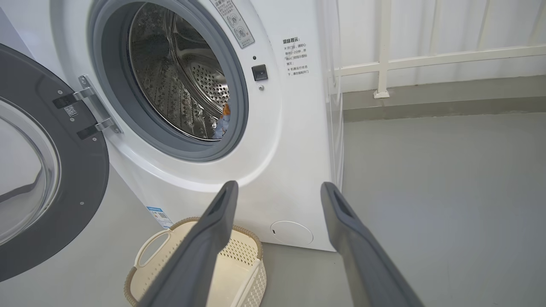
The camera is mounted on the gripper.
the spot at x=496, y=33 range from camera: 0.804m
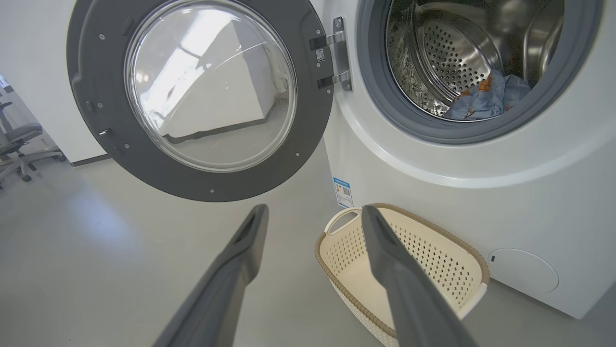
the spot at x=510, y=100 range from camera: 0.411m
